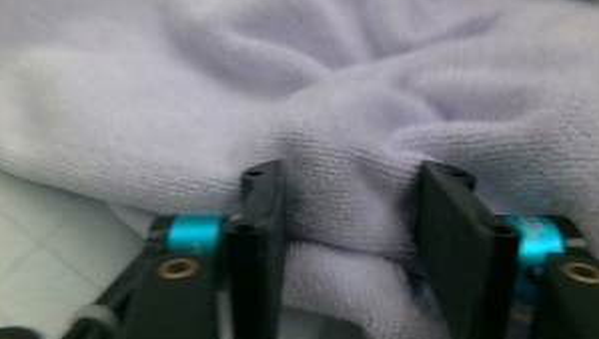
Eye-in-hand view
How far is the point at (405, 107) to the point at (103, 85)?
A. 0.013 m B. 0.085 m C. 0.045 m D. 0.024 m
B.

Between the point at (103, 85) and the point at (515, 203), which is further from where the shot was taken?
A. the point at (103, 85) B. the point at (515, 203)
A.

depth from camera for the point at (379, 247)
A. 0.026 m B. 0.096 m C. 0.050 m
B.

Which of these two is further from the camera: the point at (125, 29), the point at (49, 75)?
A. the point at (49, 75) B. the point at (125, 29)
B.

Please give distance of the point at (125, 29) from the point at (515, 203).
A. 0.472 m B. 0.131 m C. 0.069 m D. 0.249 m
B.

